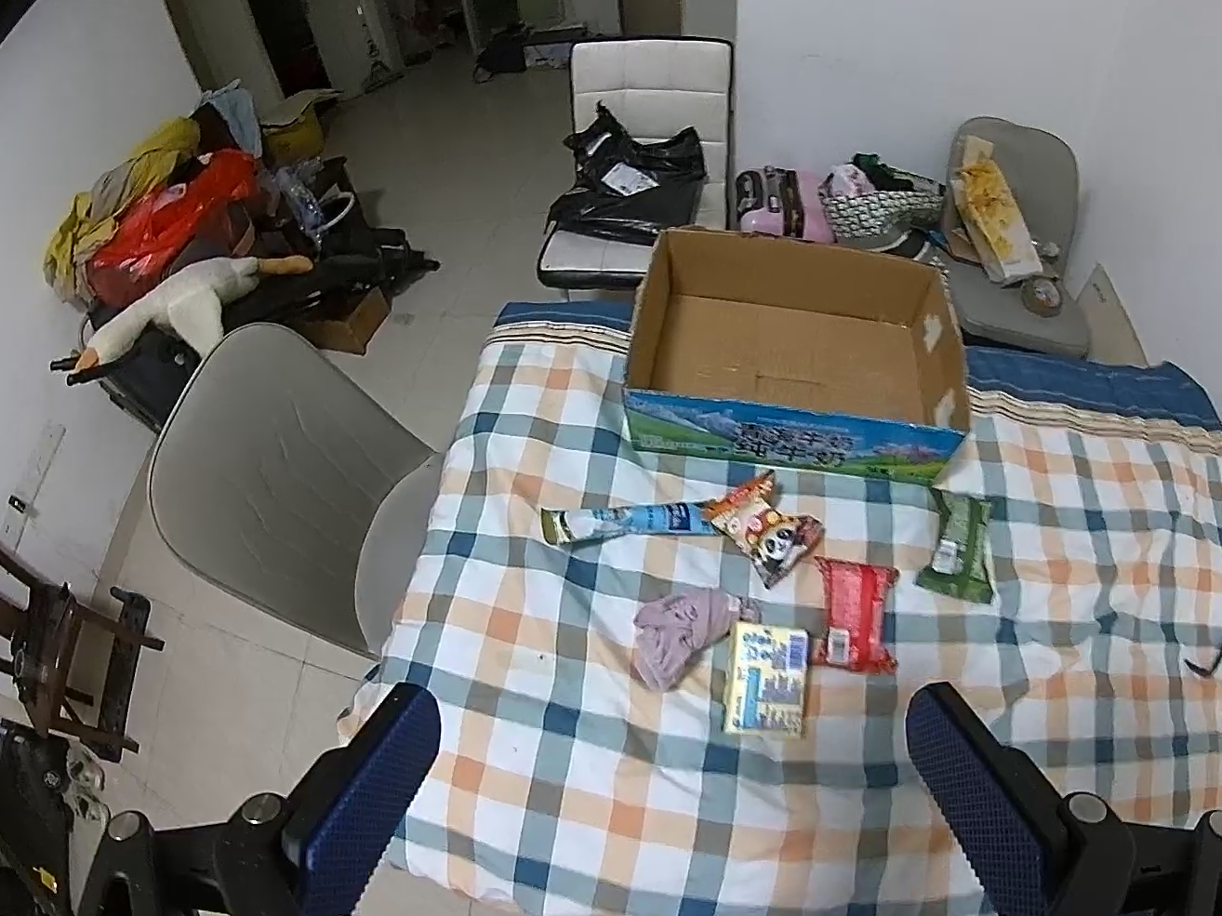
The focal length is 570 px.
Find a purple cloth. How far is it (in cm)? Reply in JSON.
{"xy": [681, 634], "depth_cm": 50.9}
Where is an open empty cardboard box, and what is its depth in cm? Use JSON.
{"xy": [796, 344], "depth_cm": 68.1}
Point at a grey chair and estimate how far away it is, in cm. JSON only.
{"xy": [285, 483], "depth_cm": 73.3}
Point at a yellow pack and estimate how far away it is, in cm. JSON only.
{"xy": [766, 679], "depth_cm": 46.3}
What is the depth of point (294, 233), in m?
1.591
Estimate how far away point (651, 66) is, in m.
1.096
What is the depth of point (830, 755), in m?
0.469
